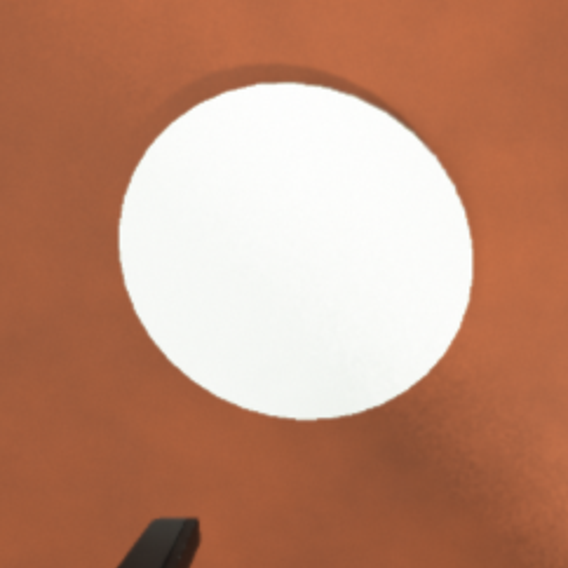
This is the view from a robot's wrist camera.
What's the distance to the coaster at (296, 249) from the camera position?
Roughly 20.0 centimeters.

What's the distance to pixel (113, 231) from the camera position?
Roughly 21.3 centimeters.

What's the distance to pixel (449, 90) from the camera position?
Roughly 18.2 centimeters.

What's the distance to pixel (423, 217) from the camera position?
Roughly 19.0 centimeters.

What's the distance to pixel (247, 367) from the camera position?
Roughly 21.5 centimeters.

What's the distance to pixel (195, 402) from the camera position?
Roughly 22.7 centimeters.

